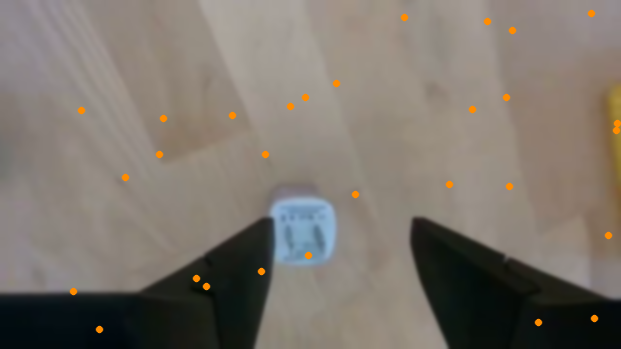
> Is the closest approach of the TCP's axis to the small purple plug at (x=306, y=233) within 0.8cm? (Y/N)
N.
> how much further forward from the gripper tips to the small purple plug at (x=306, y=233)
2.0cm.
